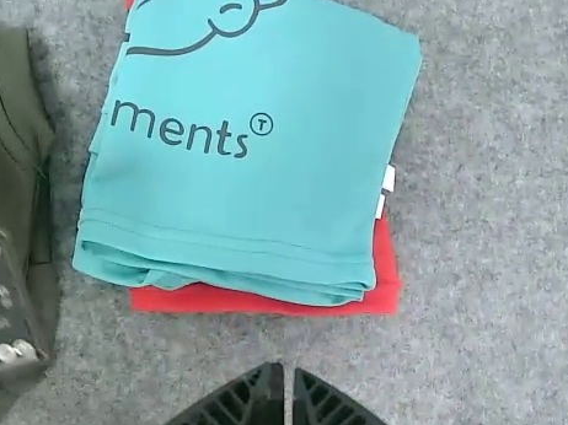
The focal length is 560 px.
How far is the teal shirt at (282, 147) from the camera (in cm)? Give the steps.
Actual span ≈ 14.4 cm
Edge pixels: (96, 128), (390, 159)
Apparent span = √((390 − 96)² + (159 − 128)²) = 296 px
Distance from the camera = focal length × actual span ÷ apparent span = 560 × 14.4 ÷ 296 = 27.2 cm
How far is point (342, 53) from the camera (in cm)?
28.6
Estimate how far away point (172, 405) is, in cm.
29.9
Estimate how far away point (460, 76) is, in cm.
35.9
